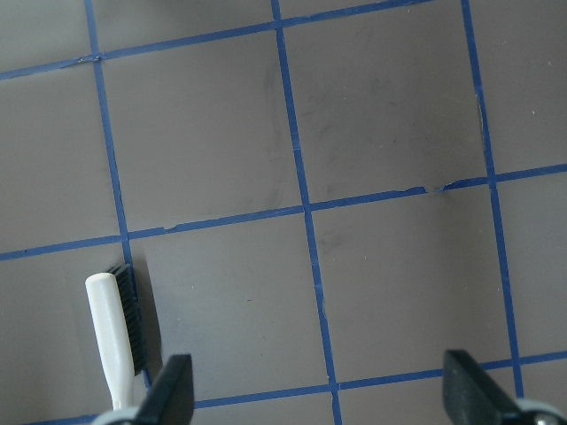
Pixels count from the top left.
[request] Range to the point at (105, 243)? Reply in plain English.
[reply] 54.4 centimeters or so.
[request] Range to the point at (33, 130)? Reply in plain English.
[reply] 53.8 centimeters or so.
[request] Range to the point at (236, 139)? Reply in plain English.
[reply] 53.1 centimeters or so.
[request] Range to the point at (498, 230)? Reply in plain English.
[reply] 52.2 centimeters or so.
